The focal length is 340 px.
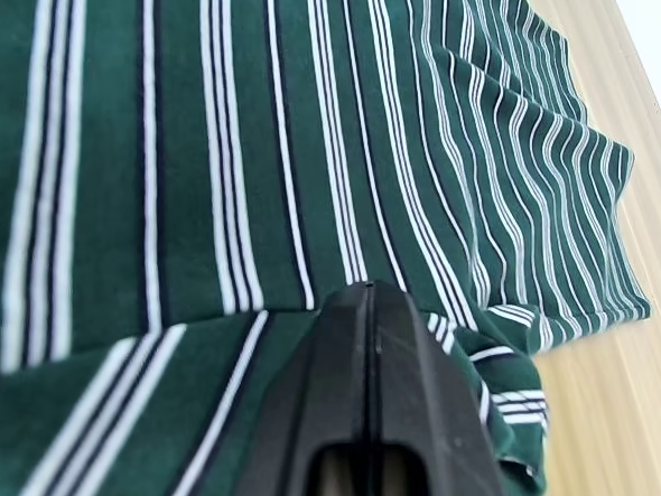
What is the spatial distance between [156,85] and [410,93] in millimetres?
129

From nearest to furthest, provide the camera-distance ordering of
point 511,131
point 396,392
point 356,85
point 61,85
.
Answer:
point 396,392, point 61,85, point 356,85, point 511,131

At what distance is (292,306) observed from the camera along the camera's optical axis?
10.2 centimetres

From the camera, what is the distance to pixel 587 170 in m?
0.30

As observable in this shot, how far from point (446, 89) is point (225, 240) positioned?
17.5cm

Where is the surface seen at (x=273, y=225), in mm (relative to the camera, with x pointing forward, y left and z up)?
(109, 18, 7)

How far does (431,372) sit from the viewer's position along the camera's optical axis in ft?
0.20

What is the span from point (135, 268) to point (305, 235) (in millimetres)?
51

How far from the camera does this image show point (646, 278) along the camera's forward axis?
335 mm

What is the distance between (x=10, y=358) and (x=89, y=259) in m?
0.02

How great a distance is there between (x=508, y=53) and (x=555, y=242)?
0.17m

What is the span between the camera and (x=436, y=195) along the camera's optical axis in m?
0.17

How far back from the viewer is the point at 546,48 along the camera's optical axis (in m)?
0.35

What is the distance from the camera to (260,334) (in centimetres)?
9.1

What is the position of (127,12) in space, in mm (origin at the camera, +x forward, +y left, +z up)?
(101, 58, 67)

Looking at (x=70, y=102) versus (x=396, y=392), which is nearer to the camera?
(x=396, y=392)

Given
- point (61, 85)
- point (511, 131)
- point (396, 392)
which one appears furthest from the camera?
point (511, 131)

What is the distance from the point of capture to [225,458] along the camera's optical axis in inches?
2.96

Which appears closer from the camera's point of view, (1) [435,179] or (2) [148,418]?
(2) [148,418]

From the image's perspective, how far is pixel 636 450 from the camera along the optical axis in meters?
0.21

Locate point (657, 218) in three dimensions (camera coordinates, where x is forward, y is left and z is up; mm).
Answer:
(423, -414, 37)

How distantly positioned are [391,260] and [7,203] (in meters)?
0.11

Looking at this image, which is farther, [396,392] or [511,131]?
[511,131]
